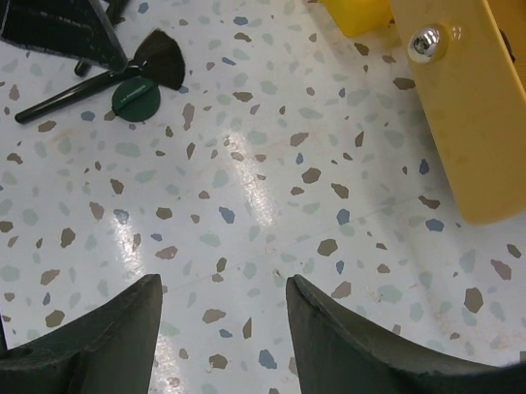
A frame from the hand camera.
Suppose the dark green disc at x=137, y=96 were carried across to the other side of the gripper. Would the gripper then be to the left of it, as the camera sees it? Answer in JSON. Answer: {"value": "yes"}
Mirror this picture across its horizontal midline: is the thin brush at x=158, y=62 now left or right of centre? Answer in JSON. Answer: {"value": "left"}
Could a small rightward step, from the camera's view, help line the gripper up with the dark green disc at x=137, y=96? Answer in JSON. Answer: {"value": "no"}
